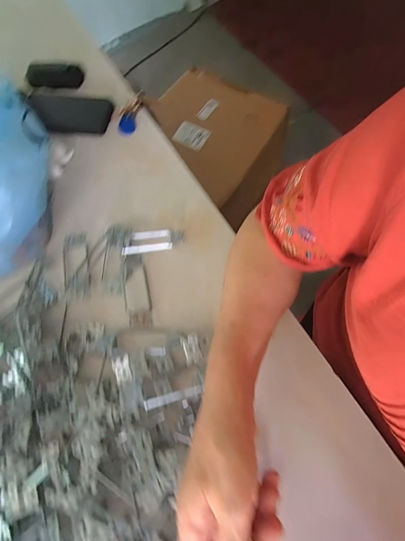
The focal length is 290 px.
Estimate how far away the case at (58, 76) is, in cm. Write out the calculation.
Edges: (25, 76), (85, 76)
Actual span ≈ 11.2 cm
Span in the image = 85 − 25 = 60 px
Depth = focal length × actual span ÷ span in the image = 290 × 11.2 ÷ 60 = 54.1 cm
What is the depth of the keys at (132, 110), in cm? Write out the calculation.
Edges: (140, 91), (125, 135)
Actual span ≈ 8.1 cm
Span in the image = √((140 − 125)² + (135 − 91)²) = 46 px
Depth = focal length × actual span ÷ span in the image = 290 × 8.1 ÷ 46 = 51.1 cm
